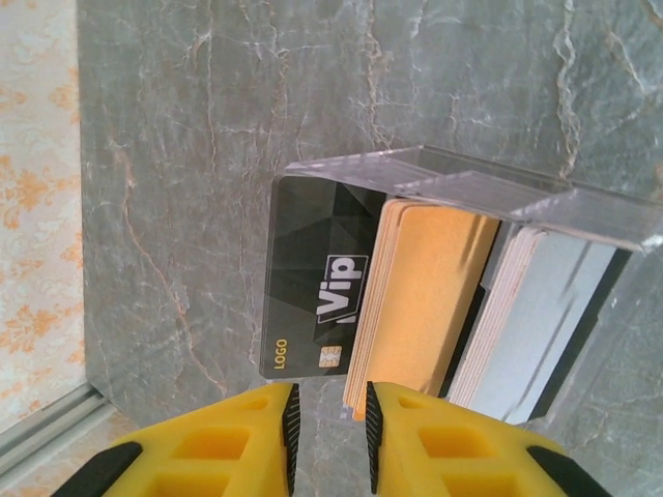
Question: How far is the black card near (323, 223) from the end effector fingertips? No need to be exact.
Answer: The fingertips are 0.06 m from the black card.

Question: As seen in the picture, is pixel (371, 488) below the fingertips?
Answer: Yes.

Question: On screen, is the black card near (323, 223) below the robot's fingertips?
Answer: No.

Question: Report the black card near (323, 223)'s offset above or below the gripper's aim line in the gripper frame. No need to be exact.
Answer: It's 0.02 m up.

